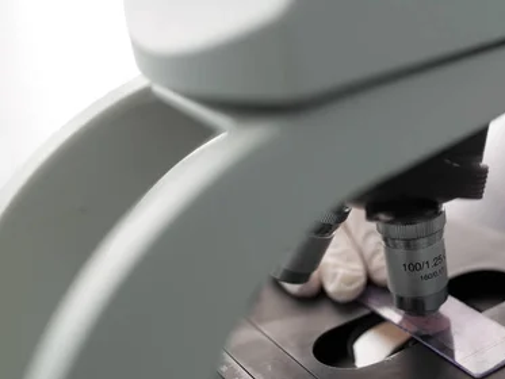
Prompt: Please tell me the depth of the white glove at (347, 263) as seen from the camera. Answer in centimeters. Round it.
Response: about 45cm

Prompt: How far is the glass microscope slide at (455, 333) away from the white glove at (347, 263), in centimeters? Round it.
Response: about 6cm

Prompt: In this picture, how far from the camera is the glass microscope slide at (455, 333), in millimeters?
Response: about 409mm

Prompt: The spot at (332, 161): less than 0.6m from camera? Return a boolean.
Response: true

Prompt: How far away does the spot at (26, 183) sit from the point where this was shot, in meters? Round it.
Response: about 0.37m

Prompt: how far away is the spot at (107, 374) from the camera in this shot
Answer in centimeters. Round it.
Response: about 29cm

